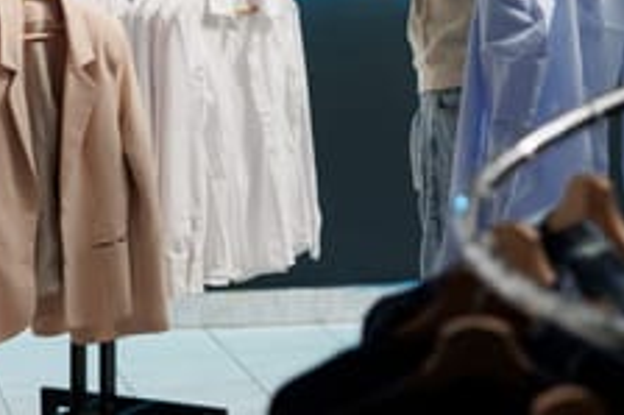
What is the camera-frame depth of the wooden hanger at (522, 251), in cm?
217.6
